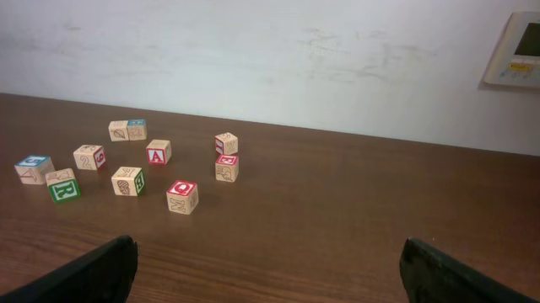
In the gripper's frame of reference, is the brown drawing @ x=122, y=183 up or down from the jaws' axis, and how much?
12.5 centimetres down

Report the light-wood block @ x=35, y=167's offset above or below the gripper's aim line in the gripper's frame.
10.7 centimetres down

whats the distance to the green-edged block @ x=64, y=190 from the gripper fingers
37.9 centimetres

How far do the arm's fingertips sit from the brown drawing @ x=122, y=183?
34.1 centimetres

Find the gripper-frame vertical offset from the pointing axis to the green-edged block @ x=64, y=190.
12.7 centimetres down

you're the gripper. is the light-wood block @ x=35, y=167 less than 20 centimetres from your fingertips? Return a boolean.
false

